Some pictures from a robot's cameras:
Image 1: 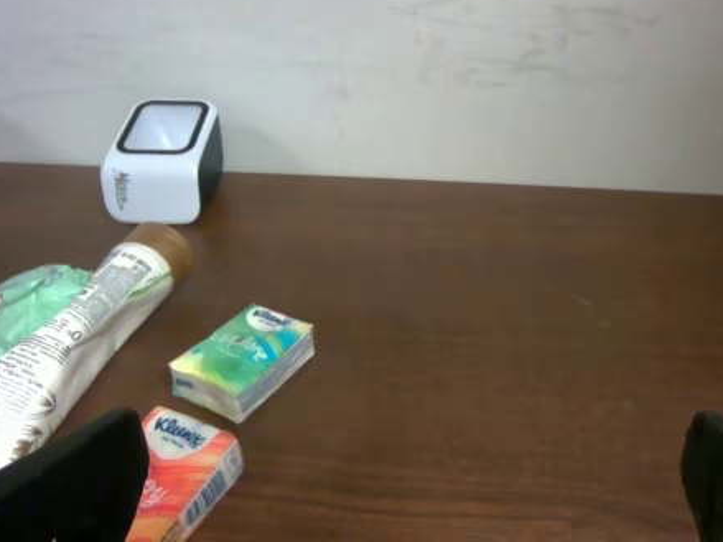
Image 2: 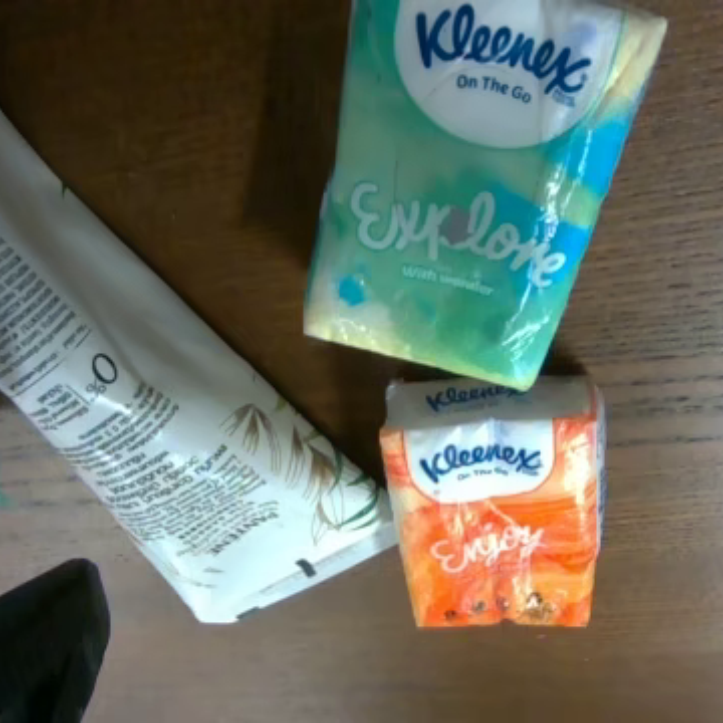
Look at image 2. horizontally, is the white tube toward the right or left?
Left
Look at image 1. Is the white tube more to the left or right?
Left
